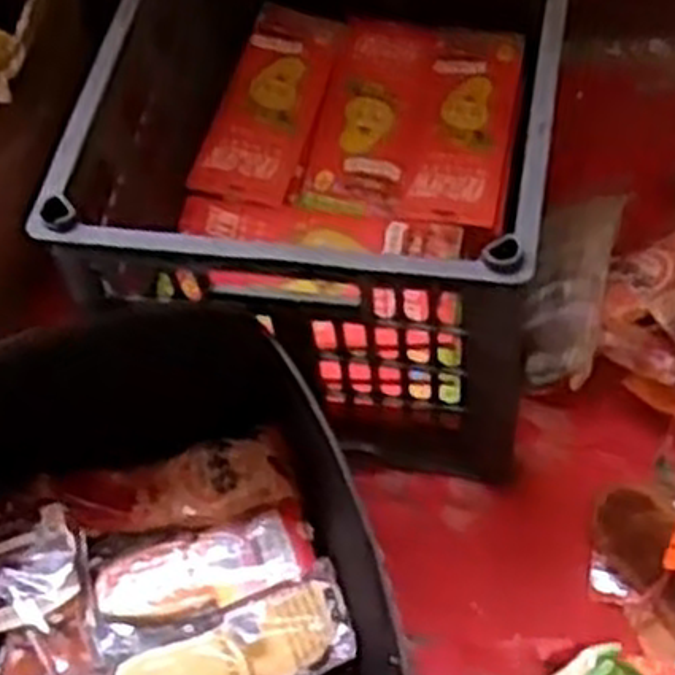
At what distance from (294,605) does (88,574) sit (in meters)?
0.169

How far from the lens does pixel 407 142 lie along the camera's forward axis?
1083 mm

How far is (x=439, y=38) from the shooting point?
115.7 cm

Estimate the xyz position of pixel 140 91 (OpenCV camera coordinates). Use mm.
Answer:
(-155, -194, 939)

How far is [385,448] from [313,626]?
0.608ft

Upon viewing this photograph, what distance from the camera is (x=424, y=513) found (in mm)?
953

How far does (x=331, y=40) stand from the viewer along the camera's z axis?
1.167 metres

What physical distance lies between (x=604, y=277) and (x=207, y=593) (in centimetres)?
42.9

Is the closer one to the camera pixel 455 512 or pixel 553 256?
pixel 455 512

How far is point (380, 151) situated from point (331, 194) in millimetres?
66

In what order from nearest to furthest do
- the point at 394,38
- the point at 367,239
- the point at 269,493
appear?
the point at 269,493, the point at 367,239, the point at 394,38

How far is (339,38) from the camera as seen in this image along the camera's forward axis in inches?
45.92

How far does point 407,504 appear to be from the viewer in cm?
96.4

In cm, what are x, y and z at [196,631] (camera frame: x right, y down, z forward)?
(-10.7, 22.2, 87.6)

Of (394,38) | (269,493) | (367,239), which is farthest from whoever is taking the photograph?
(394,38)

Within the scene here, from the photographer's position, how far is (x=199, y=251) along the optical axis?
31.73 inches

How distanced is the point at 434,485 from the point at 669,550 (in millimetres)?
207

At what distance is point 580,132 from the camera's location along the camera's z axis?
1.312 metres

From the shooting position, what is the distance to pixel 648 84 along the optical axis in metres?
1.291

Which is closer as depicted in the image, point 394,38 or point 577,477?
point 577,477

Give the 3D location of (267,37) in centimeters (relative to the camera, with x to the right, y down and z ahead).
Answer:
(-6.8, -29.4, 116.1)

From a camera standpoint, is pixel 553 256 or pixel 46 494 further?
pixel 553 256

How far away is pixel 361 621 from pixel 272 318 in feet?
0.754
